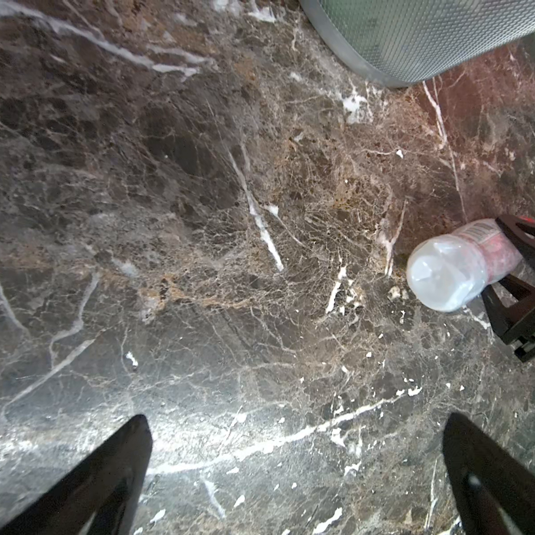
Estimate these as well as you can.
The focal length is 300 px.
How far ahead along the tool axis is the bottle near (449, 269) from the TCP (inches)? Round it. About 5 inches, forward only.
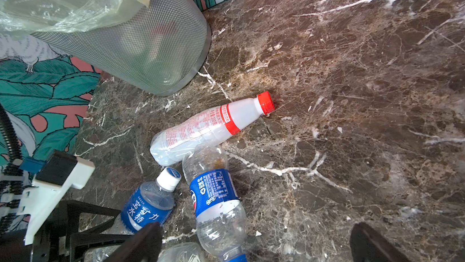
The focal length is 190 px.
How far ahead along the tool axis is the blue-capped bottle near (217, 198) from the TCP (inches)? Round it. About 4 inches, forward only.
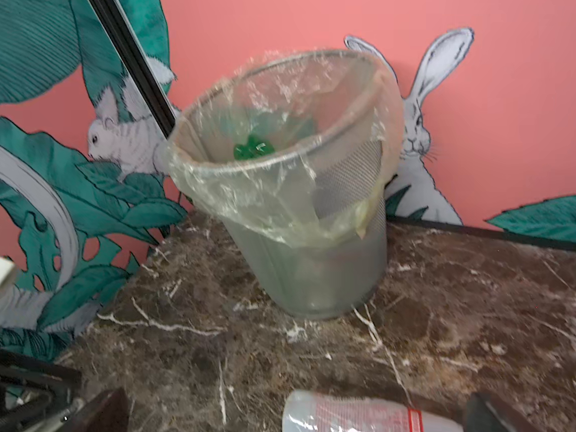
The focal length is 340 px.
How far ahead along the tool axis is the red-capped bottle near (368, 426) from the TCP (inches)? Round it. About 6 inches, forward only.
